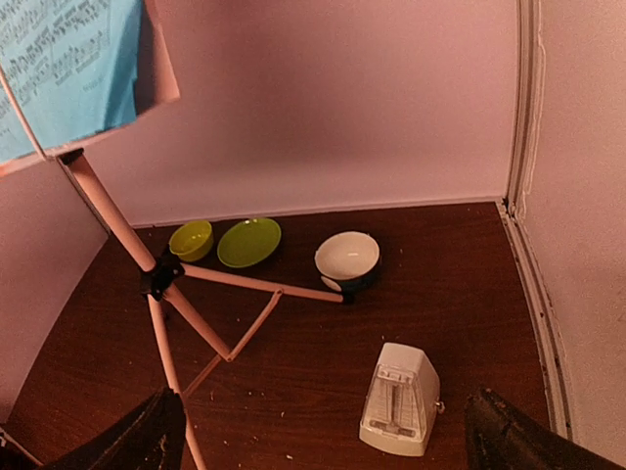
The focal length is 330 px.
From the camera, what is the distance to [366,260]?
0.576 meters

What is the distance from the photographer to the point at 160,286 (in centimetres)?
34.3

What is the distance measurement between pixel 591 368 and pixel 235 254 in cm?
70.1

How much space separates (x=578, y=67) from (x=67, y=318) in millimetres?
1186

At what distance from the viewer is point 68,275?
0.808 meters

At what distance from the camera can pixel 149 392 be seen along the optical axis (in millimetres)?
505

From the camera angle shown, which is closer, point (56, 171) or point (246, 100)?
point (246, 100)

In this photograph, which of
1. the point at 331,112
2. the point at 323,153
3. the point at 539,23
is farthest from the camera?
the point at 323,153

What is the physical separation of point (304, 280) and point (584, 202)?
50.3cm

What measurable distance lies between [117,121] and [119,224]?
22.2cm

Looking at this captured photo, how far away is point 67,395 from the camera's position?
518 mm

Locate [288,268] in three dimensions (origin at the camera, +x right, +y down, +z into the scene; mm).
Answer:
(-60, 72, 660)

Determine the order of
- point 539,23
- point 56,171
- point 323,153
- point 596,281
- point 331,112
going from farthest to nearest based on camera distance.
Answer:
point 56,171
point 323,153
point 331,112
point 539,23
point 596,281

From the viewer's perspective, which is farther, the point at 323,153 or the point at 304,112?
the point at 323,153

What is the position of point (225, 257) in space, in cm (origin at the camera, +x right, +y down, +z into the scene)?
(-20.3, 5.3, 71.0)

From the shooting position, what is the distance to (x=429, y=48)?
0.501 meters

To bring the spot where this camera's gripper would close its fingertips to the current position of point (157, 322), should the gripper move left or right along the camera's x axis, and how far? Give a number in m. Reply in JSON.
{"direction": "left", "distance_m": 0.184}

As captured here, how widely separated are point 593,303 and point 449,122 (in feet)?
1.371

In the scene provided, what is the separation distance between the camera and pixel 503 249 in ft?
1.862

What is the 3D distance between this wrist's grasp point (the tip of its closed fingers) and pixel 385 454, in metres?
0.378

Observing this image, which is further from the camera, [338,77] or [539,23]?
[338,77]

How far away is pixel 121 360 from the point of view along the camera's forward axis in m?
0.566

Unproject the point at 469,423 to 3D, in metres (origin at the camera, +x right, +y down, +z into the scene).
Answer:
(0.049, 0.061, 0.087)

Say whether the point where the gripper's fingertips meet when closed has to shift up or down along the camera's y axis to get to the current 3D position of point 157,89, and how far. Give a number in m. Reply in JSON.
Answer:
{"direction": "up", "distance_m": 0.113}

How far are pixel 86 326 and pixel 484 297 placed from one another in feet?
2.862

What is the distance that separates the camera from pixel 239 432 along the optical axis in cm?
43.1

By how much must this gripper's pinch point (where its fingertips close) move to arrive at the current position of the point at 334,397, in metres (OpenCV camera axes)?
(0.022, 0.187, 0.357)
